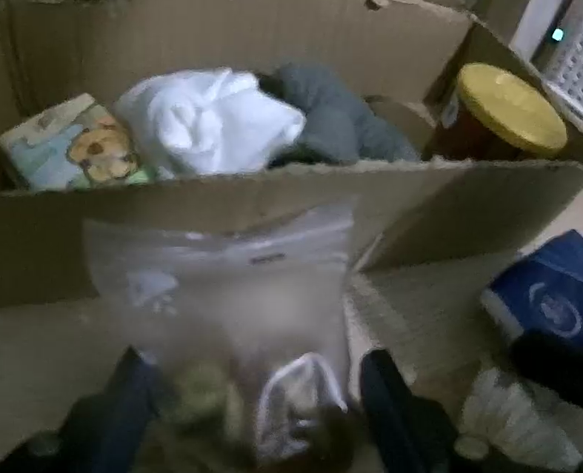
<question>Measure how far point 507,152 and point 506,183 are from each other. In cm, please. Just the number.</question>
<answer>2.3</answer>
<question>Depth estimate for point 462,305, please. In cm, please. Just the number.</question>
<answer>18.8</answer>
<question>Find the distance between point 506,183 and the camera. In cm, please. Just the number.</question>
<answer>15.5</answer>
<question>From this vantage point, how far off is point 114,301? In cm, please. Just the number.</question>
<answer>11.8</answer>
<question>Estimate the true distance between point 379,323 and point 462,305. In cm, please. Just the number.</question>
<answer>4.3</answer>
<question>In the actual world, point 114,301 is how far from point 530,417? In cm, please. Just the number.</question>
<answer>13.4</answer>
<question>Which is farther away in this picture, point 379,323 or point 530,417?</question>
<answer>point 379,323</answer>
